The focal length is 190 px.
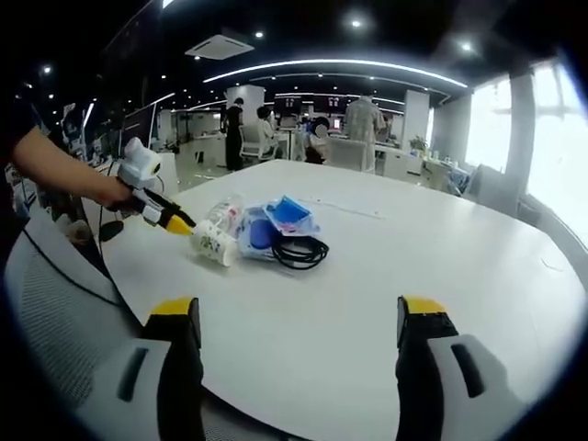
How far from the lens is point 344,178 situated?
935 mm

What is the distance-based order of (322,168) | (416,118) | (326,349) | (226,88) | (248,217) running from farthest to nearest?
(226,88) → (416,118) → (322,168) → (248,217) → (326,349)

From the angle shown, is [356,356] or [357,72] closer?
[356,356]

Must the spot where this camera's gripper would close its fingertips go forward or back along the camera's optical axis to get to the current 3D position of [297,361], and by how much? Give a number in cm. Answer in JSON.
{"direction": "forward", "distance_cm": 6.2}

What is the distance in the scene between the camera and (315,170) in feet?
3.480

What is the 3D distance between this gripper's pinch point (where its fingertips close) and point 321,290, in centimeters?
19.1

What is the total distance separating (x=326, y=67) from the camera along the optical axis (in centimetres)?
393.8

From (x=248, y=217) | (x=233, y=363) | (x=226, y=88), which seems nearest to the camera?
(x=233, y=363)

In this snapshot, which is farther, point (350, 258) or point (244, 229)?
point (244, 229)

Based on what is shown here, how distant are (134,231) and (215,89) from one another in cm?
642.8

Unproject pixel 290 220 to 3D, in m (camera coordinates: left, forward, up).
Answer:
(0.013, 0.412, -0.007)

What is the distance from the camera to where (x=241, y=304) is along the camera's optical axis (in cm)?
26.8

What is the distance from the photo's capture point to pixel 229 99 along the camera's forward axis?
513.1 cm

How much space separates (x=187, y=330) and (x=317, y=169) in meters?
1.073

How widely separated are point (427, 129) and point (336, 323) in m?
5.946

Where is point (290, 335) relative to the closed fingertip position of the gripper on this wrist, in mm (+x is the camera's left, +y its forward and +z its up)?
(19, 98, -105)

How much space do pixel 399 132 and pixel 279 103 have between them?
3543mm

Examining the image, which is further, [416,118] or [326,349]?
[416,118]

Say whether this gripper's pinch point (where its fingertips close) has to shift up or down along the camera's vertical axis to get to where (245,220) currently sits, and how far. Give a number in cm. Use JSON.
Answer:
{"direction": "up", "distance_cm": 4.7}

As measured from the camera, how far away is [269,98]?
5384 mm

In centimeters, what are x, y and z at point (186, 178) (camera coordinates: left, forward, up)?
(229.7, 354.7, 79.4)

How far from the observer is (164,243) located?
383 millimetres

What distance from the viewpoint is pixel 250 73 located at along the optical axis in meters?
4.350

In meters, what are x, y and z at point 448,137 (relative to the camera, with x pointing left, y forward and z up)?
(-3.967, 3.589, 2.070)

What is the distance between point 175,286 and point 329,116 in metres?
3.395

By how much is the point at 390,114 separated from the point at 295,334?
599.8cm

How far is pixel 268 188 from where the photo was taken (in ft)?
2.448
